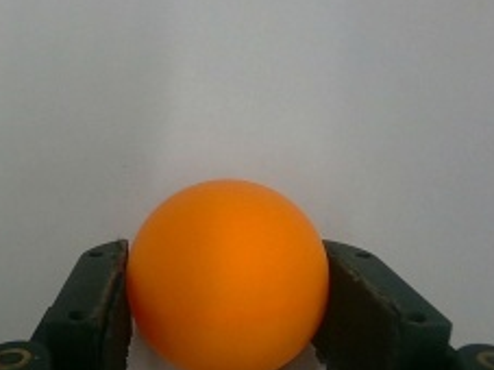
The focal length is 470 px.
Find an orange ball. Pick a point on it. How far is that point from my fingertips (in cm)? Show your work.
Where the fingertips would meet: pixel (223, 279), depth ≈ 11.4 cm
Orange ball: pixel (225, 257), depth ≈ 7.3 cm
Ahead = object depth - fingertip depth = 7.3 - 11.4 = -4.1 cm
Right of the fingertips ≈ -0.3 cm
Down from the fingertips ≈ -0.6 cm
Straight-line distance = sqrt(ahead^2 + right^2 + down^2) = sqrt((-4.1)^2 + (-0.3)^2 + (-0.6)^2) = 4.2 cm
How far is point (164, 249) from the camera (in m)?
0.078
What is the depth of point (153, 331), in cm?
8.0
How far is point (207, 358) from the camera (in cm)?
7.6
